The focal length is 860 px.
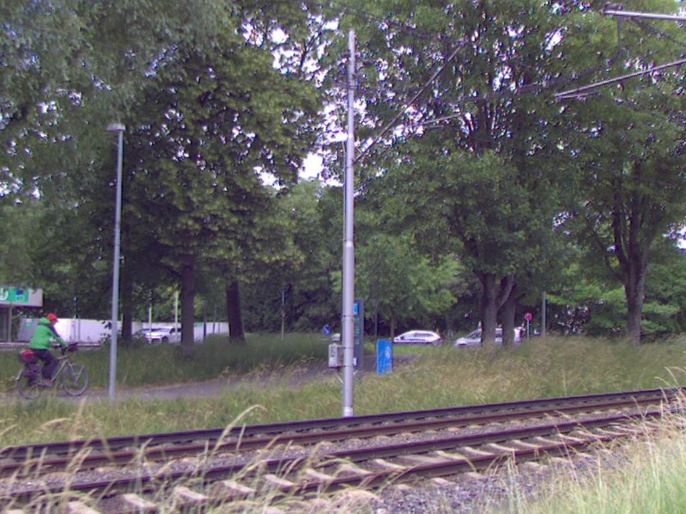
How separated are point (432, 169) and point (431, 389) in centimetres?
669

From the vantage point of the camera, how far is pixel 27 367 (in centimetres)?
1863

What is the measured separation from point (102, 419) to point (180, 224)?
8.06 m

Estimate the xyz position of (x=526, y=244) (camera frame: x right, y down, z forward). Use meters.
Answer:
(6.08, -0.34, 29.59)

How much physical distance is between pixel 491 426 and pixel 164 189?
13.1m

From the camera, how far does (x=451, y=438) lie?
42.6ft

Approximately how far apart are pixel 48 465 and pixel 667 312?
59502 millimetres

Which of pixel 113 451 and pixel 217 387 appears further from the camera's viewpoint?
pixel 217 387

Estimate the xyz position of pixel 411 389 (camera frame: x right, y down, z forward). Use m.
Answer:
(1.86, 3.55, 24.00)

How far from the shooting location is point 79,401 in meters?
17.6

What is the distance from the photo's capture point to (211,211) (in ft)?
80.8

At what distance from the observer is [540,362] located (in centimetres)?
3012

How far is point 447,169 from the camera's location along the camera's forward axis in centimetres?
2775

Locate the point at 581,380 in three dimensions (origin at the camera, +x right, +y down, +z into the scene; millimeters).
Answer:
(7935, 4022, 29482)

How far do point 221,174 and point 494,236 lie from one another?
8.94 m

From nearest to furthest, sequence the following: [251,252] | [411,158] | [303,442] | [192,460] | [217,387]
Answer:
[192,460]
[303,442]
[217,387]
[251,252]
[411,158]

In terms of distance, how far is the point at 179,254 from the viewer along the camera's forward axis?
24.8 meters

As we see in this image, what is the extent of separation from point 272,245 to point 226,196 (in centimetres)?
200

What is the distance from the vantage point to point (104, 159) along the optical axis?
25.9m

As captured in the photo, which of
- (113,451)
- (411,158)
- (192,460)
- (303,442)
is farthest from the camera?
(411,158)

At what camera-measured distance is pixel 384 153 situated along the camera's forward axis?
89.3 feet

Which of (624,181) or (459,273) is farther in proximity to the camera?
(459,273)

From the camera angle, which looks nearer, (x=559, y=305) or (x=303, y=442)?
(x=303, y=442)
